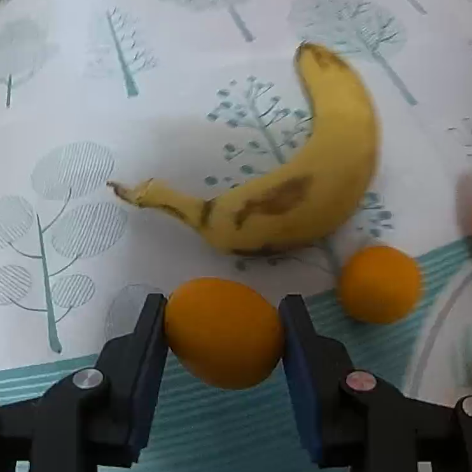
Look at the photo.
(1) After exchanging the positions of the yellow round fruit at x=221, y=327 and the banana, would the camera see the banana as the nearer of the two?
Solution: Yes
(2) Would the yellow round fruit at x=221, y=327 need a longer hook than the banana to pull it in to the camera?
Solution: No
